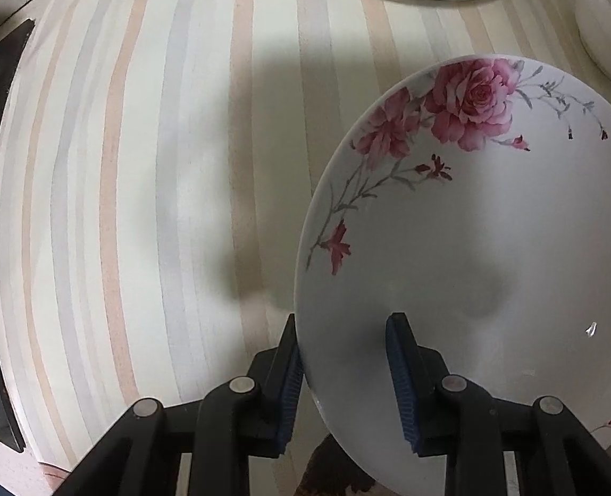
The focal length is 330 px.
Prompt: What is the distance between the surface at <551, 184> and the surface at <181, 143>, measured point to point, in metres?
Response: 0.165m

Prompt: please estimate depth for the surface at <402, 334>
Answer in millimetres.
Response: 92mm

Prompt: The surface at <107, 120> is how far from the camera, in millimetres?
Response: 141mm

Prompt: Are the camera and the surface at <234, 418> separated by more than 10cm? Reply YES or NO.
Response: NO

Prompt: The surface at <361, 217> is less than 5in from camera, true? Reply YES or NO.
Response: YES

